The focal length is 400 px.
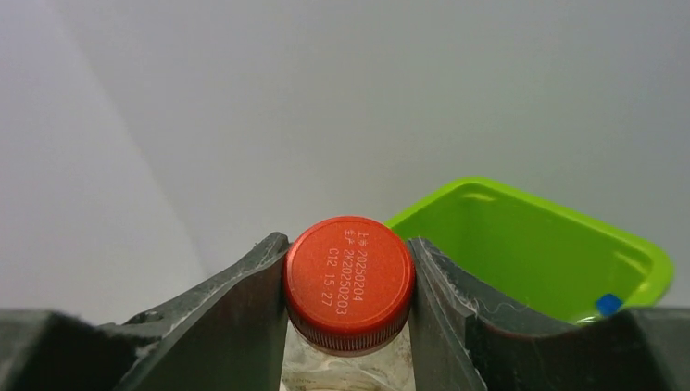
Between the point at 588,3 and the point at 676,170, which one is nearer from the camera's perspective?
the point at 588,3

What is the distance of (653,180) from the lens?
0.61m

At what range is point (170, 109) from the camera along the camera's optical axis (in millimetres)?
818

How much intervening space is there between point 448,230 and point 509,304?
55.7 centimetres

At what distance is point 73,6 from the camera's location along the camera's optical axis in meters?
0.74

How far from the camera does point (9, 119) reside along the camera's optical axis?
66.1 centimetres

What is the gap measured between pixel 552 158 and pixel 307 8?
46.1cm

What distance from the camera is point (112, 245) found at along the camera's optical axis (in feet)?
2.74

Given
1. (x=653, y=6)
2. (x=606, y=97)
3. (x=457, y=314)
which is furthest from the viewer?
(x=606, y=97)

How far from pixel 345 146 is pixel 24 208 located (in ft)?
1.82

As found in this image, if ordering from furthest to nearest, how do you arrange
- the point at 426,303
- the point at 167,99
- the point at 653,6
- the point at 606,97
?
the point at 167,99
the point at 606,97
the point at 653,6
the point at 426,303

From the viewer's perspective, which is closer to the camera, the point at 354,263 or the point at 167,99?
the point at 354,263

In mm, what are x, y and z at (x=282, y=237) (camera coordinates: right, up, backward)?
(-21, -14, -135)

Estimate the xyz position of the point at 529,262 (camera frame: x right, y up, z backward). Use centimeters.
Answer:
(26.8, -9.7, -57.5)

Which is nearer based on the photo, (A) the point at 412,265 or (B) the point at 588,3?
(A) the point at 412,265

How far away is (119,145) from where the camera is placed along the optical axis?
2.793 feet

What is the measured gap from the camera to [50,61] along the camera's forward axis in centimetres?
72.0

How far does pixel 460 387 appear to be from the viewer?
0.07m

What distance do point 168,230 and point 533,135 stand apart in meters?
0.82

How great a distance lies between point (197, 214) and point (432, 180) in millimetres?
580

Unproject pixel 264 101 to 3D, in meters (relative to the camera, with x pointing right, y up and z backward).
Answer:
(-0.148, 0.174, -0.745)

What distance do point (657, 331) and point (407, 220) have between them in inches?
21.15

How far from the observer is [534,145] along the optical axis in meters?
0.64
